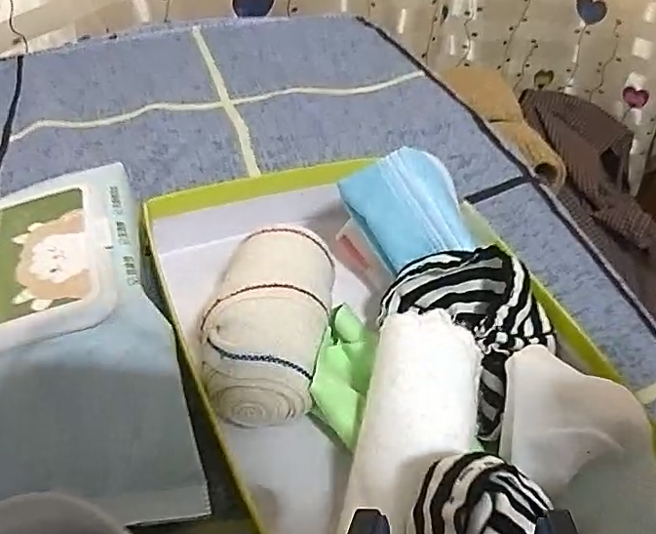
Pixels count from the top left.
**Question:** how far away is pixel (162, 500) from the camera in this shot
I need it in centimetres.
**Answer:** Its depth is about 16.9 centimetres.

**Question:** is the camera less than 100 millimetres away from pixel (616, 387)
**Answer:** no

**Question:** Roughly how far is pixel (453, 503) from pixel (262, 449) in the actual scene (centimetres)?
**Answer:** 8.8 centimetres

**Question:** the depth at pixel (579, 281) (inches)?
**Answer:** 11.9 inches, roughly.

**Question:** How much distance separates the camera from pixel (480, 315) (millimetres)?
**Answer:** Looks like 226 millimetres.

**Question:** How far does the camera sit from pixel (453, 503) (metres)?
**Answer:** Maybe 0.148 metres.

